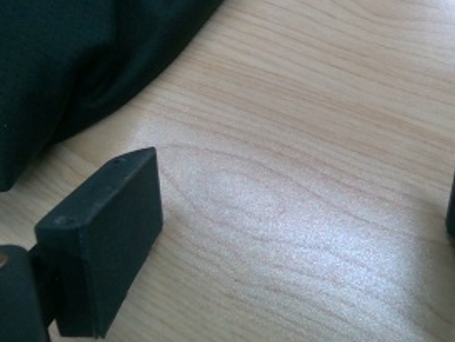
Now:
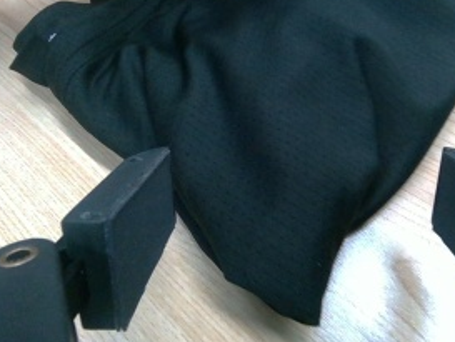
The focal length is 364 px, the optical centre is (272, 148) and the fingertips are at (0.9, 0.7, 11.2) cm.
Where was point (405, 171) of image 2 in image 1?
[158, 57]
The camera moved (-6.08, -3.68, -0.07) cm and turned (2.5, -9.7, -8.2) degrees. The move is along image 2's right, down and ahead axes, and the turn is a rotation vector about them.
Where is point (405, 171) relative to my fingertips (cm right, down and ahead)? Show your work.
Same point in image 1: (158, 57)
Lens distortion: small
With the camera's turn undone = (158, 57) rotated by (-2.5, 9.7, 8.2) degrees = (236, 66)
Parallax in x = 236 - 405 = -169 px
Pixels from centre = 236 - 272 = -36 px
Depth = (focal length * move right - pixels from centre * move ahead) / parallax = (364 * (-6.08) - (-36) * (-0.07)) / (-169) = (-2213.12 - 2.52) / (-169) = -2215.64 / (-169) = 13.1 cm
Right of the camera = (x - centre x) * depth / focal length = (405 - 272) * 13.1 / 364 = 4.8 cm
Down from the camera = (y - centre y) * depth / focal length = (171 - 148) * 13.1 / 364 = 0.8 cm
Offset = (right, down, depth) - fingertips = (4.8, 0.8, 13.1) - (0.9, 0.7, 11.2) = (3.9, 0.1, 1.9) cm
Is that point where the fingertips would close? no
